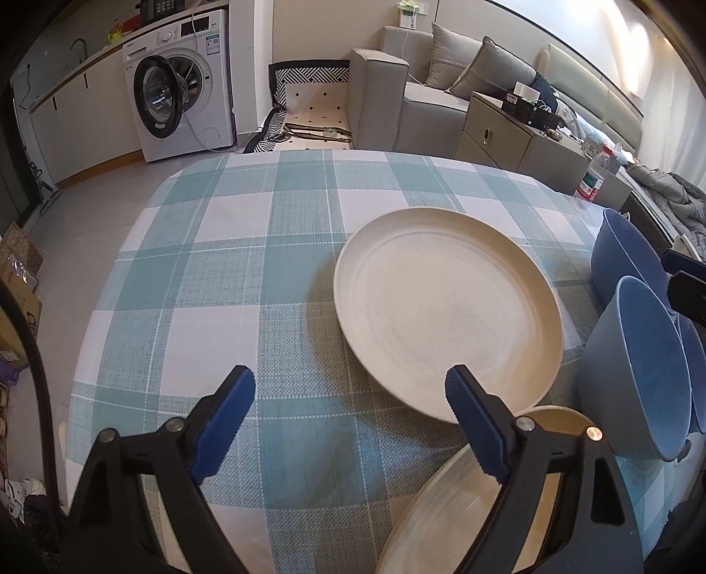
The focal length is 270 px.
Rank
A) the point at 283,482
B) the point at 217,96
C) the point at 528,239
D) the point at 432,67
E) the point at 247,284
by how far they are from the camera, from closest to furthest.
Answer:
1. the point at 283,482
2. the point at 247,284
3. the point at 528,239
4. the point at 217,96
5. the point at 432,67

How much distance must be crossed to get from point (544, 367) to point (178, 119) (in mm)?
1440

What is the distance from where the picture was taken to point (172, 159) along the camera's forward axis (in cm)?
119.6

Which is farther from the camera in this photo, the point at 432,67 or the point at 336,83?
the point at 336,83

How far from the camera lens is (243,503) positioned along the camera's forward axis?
115 mm

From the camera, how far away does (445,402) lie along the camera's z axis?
0.16 m

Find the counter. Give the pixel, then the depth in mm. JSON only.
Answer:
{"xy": [212, 265], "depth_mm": 215}

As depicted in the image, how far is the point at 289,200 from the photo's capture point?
0.27 m

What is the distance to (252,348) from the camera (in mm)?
176

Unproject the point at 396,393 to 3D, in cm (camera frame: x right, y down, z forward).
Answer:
(2.5, 5.5, 14.0)

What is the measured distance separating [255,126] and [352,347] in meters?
1.50

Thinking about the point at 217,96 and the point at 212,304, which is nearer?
the point at 212,304

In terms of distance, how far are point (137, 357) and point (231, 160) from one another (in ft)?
0.95

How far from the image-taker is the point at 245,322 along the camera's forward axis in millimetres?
187

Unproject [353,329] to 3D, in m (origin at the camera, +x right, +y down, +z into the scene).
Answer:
(0.001, 0.024, 0.180)

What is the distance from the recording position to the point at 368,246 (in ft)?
0.72

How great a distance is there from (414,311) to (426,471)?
11.8 cm

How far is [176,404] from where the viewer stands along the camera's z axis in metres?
0.14
